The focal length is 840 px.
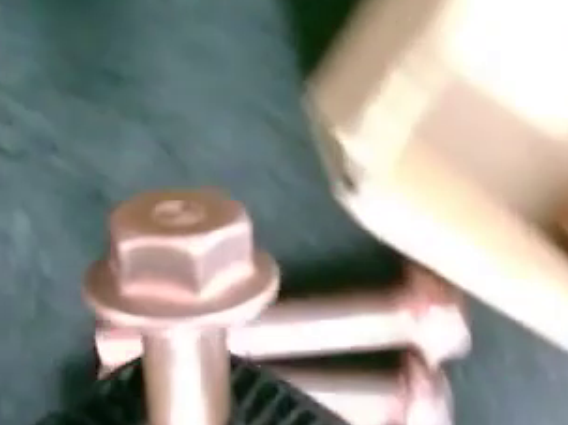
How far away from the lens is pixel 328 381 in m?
0.181

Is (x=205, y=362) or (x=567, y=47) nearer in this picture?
(x=205, y=362)

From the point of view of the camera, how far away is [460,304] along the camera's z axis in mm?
175

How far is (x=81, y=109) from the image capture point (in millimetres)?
161

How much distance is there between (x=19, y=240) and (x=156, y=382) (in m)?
0.076

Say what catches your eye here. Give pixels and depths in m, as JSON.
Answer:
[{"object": "box", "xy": [535, 294], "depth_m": 0.138}, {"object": "copper bolt", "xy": [179, 371], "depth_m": 0.106}]

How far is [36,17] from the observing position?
0.153m

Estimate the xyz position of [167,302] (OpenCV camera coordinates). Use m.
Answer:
(-0.014, 0.011, 0.104)

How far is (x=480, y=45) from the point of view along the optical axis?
160mm

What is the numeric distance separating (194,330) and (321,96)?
0.213 feet

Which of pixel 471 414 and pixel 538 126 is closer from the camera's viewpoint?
pixel 538 126

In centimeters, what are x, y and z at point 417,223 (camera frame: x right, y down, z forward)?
(2.0, 0.2, 13.0)

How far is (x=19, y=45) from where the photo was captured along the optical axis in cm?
15.5

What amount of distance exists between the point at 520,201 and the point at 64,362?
0.339 ft

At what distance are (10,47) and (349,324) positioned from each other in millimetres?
84

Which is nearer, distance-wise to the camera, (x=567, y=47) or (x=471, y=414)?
(x=567, y=47)

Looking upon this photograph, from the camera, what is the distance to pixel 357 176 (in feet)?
0.422

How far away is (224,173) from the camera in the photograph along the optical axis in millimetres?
168
